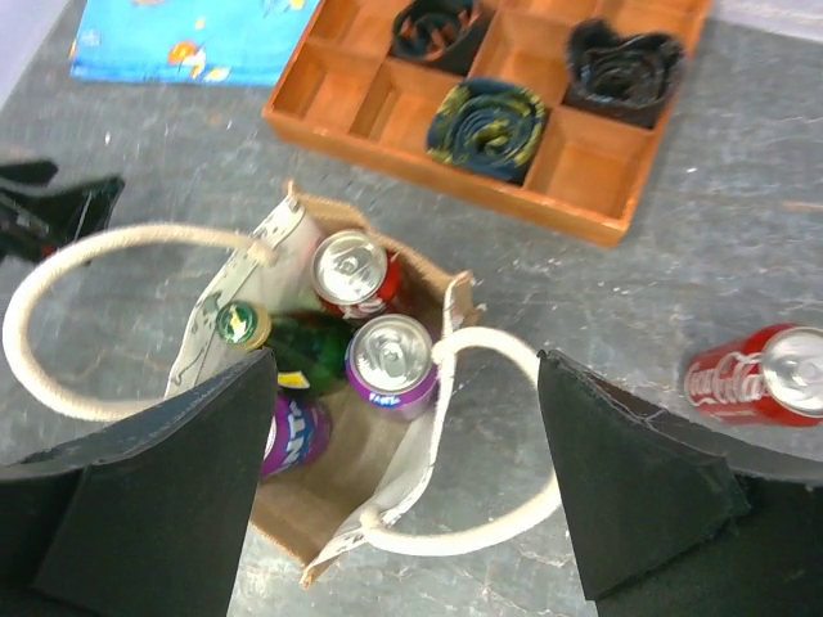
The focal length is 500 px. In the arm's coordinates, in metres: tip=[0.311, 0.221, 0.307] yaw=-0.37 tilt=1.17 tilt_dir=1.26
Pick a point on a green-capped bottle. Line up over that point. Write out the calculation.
Green-capped bottle: at (306, 341)
Spot straight below the gripper: (446, 409)
Error right in the image ≈ -0.095 m
Error up in the image ≈ 0.048 m
Image right, in the arm's axes = (cos(yaw), sin(yaw)) = (cos(-0.37), sin(-0.37)) = (0.932, -0.362)
Image up, in the arm's axes = (-sin(yaw), cos(yaw)) = (0.362, 0.932)
Move = error right × image right + error up × image up = -0.095 × (0.932, -0.362) + 0.048 × (0.362, 0.932) = (-0.071, 0.079) m
Target = tip + move = (0.311, 0.221) + (-0.071, 0.079) = (0.240, 0.300) m
Length of the move = √((-0.071)² + 0.079²) = 0.106 m
Lined up to begin with (within 0.02 m)? 0.106 ≥ 0.02, so no
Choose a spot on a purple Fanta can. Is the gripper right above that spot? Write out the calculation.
Purple Fanta can: at (301, 424)
Spot straight below the gripper: (446, 409)
Error right in the image ≈ -0.109 m
Error up in the image ≈ -0.005 m
Image right, in the arm's axes = (cos(yaw), sin(yaw)) = (cos(-0.37), sin(-0.37)) = (0.932, -0.362)
Image up, in the arm's axes = (-sin(yaw), cos(yaw)) = (0.362, 0.932)
Move = error right × image right + error up × image up = -0.109 × (0.932, -0.362) + (-0.005) × (0.362, 0.932) = (-0.103, 0.035) m
Target = tip + move = (0.311, 0.221) + (-0.103, 0.035) = (0.208, 0.256) m
Length of the move = √((-0.103)² + 0.035²) = 0.109 m
Lined up (within 0.02 m)? 0.109 ≥ 0.02, so no
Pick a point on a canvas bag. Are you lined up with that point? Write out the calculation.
Canvas bag: at (338, 498)
Spot straight below the gripper: (446, 409)
Error right in the image ≈ -0.103 m
Error up in the image ≈ -0.061 m
Image right, in the arm's axes = (cos(yaw), sin(yaw)) = (cos(-0.37), sin(-0.37)) = (0.932, -0.362)
Image up, in the arm's axes = (-sin(yaw), cos(yaw)) = (0.362, 0.932)
Move = error right × image right + error up × image up = -0.103 × (0.932, -0.362) + (-0.061) × (0.362, 0.932) = (-0.118, -0.020) m
Target = tip + move = (0.311, 0.221) + (-0.118, -0.020) = (0.193, 0.201) m
Length of the move = √((-0.118)² + (-0.020)²) = 0.120 m
Lined up (within 0.02 m)? 0.120 ≥ 0.02, so no
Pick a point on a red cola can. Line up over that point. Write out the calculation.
Red cola can: at (761, 378)
Spot straight below the gripper: (446, 409)
Error right in the image ≈ 0.189 m
Error up in the image ≈ 0.016 m
Image right, in the arm's axes = (cos(yaw), sin(yaw)) = (cos(-0.37), sin(-0.37)) = (0.932, -0.362)
Image up, in the arm's axes = (-sin(yaw), cos(yaw)) = (0.362, 0.932)
Move = error right × image right + error up × image up = 0.189 × (0.932, -0.362) + 0.016 × (0.362, 0.932) = (0.182, -0.054) m
Target = tip + move = (0.311, 0.221) + (0.182, -0.054) = (0.493, 0.167) m
Length of the move = √(0.182² + (-0.054)²) = 0.190 m
Lined up to begin with (within 0.02 m)? 0.190 ≥ 0.02, so no
